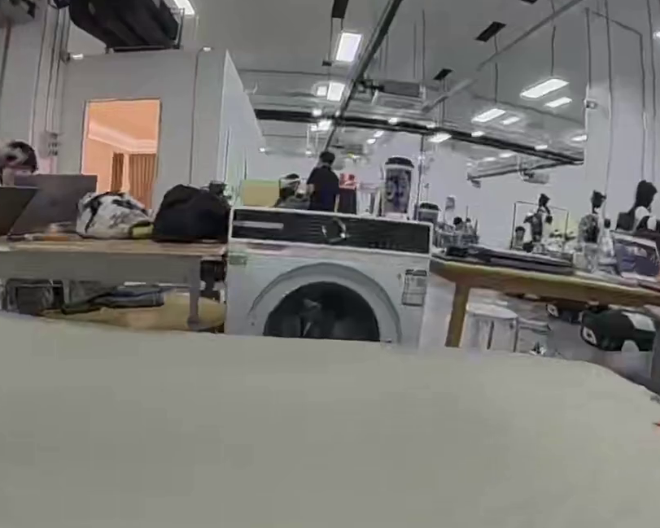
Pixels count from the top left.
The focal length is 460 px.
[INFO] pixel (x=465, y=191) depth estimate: 8.06 meters
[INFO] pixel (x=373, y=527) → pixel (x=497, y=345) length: 2.12 meters
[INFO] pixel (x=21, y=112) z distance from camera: 4.94 meters
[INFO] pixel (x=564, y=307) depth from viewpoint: 4.78 meters
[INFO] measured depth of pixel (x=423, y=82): 8.61 meters
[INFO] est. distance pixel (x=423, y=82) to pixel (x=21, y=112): 6.95 meters
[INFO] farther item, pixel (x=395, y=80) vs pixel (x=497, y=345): pixel (x=395, y=80)
